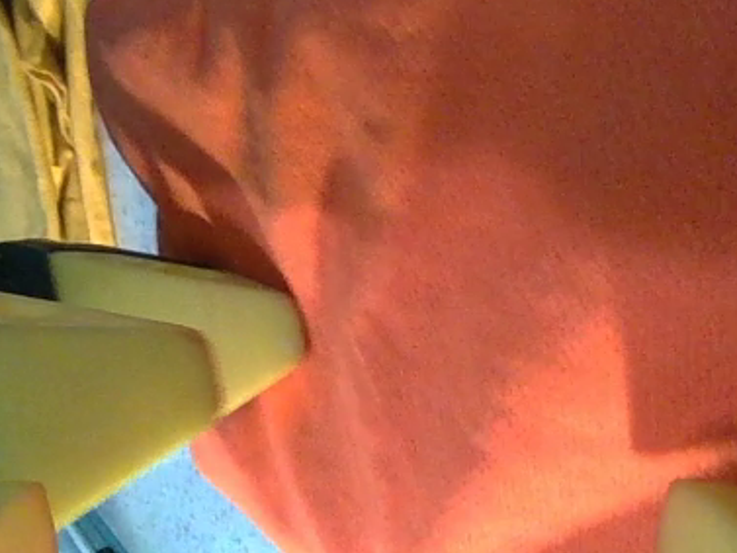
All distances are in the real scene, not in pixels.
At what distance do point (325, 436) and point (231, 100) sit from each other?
0.239ft

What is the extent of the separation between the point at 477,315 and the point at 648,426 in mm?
29

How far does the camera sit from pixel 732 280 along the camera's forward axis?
0.090 m

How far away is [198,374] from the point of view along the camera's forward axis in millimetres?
115

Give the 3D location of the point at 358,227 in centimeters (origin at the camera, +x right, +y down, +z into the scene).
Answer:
(-0.2, -0.9, 13.3)

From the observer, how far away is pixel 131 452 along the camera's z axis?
0.352 ft

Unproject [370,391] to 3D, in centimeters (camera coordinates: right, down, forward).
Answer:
(0.0, 2.1, 14.1)

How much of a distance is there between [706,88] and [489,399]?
55 mm

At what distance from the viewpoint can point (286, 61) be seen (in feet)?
0.434

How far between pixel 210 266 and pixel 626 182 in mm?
119

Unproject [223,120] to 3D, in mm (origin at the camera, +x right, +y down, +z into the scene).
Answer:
(-30, -32, 155)

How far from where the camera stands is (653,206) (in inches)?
3.74

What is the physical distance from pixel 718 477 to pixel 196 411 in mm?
71

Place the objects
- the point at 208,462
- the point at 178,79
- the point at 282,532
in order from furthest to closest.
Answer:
1. the point at 208,462
2. the point at 282,532
3. the point at 178,79

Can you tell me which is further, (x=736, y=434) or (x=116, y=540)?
(x=116, y=540)

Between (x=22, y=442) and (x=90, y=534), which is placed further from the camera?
(x=90, y=534)

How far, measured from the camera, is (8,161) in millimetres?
402

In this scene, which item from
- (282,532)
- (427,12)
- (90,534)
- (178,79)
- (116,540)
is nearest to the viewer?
(427,12)

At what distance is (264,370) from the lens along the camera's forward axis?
166mm

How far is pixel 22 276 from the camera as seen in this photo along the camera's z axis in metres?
0.177

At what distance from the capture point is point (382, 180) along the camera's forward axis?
125mm
